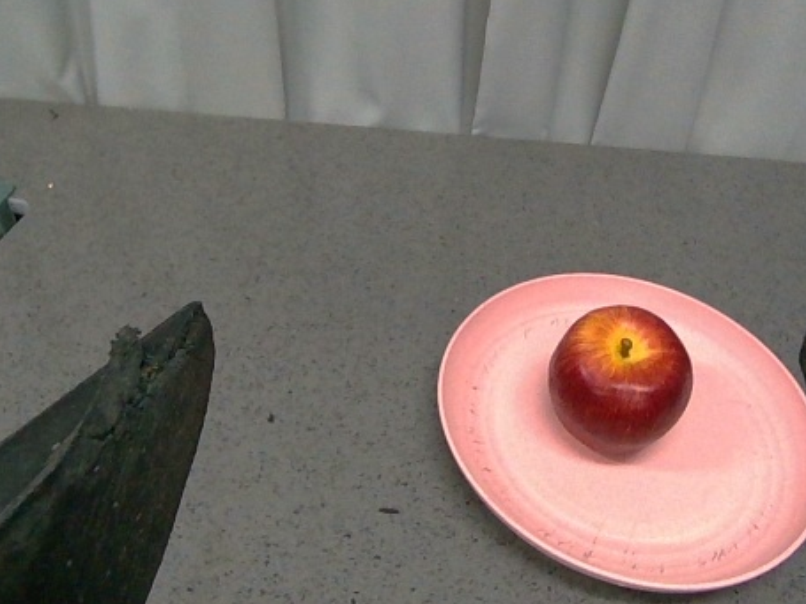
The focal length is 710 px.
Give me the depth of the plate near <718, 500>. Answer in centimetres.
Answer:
39.0
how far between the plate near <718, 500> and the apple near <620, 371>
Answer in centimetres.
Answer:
9.3
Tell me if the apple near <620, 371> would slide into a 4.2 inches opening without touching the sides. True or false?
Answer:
True.
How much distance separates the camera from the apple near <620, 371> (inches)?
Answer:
15.1
